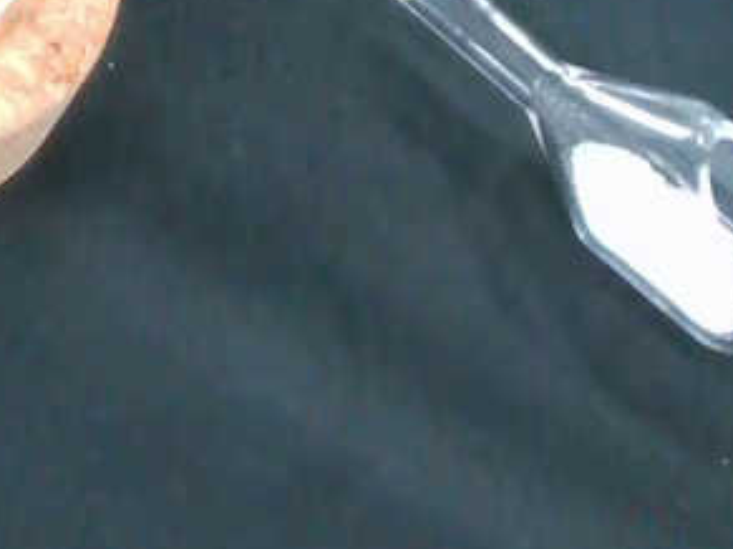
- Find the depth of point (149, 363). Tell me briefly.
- The z-distance from the camera to point (149, 363) is 10.1 inches.
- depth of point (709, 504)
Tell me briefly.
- The range from the camera to point (709, 504) is 11.9 inches.
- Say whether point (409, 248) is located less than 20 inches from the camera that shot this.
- Yes.
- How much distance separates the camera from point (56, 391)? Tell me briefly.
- From the lens, point (56, 391) is about 9.7 inches away.
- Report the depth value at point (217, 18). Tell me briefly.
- The range from the camera to point (217, 18) is 11.2 inches.
